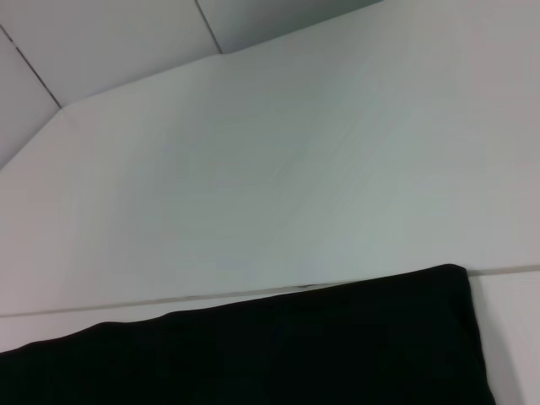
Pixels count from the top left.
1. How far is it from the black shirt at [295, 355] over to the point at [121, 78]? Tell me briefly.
Around 867 mm.
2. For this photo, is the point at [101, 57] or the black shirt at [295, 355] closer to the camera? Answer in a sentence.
It looks like the black shirt at [295, 355] is nearer.
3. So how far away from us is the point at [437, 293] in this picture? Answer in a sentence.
I'd say 348 mm.
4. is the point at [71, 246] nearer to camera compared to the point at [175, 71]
Yes.
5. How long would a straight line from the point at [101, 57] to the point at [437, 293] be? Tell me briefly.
~903 mm
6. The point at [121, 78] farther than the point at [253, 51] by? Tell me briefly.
About 149 mm further away.
